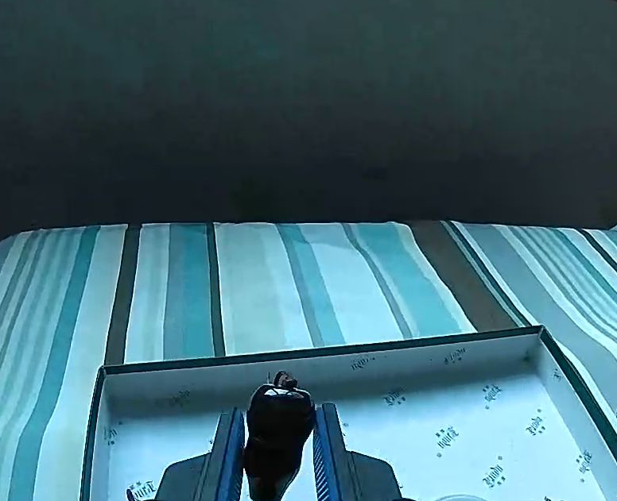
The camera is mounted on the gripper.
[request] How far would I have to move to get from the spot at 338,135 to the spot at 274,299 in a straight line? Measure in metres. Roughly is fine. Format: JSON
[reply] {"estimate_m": 0.39}
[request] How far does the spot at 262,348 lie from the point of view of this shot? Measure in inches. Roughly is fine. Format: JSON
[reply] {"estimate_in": 14}
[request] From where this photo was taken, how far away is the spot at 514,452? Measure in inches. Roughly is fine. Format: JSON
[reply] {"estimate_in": 12}
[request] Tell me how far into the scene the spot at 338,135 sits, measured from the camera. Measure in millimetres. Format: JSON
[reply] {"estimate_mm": 730}
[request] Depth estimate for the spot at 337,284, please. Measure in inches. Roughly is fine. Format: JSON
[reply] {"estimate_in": 17}
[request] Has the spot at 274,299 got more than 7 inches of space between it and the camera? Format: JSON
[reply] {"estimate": true}
